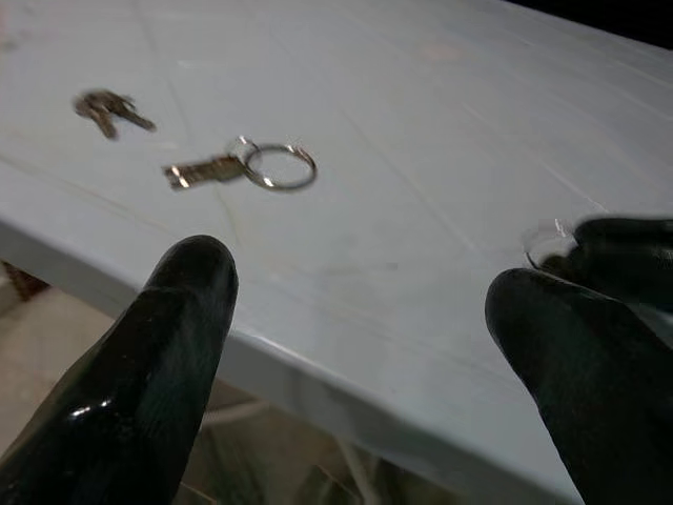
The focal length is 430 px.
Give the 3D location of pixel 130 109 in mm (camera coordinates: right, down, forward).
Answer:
(-130, -90, 265)

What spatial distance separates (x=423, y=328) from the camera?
182 mm

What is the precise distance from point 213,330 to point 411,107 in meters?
0.288

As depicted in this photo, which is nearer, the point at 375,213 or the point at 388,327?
the point at 388,327

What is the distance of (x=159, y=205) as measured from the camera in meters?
0.210

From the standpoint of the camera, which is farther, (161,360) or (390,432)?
(390,432)

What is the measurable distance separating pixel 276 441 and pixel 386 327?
0.755 m

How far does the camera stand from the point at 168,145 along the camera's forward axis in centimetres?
24.4

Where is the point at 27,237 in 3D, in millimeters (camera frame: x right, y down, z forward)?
(-139, -8, 190)

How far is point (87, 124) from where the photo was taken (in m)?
0.248

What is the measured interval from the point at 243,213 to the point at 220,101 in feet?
0.381

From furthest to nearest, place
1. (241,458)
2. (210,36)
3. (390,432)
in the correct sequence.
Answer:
(241,458), (210,36), (390,432)

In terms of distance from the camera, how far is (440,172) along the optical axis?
0.885 ft

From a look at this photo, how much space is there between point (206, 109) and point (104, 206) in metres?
0.106

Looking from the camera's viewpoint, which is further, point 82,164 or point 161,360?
point 82,164

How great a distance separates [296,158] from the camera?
254mm

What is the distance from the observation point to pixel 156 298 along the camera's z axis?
7.3cm

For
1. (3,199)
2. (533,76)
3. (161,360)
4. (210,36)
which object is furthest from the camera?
(533,76)

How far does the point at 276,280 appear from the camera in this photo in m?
0.188

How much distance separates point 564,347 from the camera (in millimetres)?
76

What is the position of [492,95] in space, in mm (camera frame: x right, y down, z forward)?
(137, -143, 380)

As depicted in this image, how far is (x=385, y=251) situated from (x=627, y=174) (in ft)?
0.731

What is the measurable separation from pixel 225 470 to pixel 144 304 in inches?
33.52
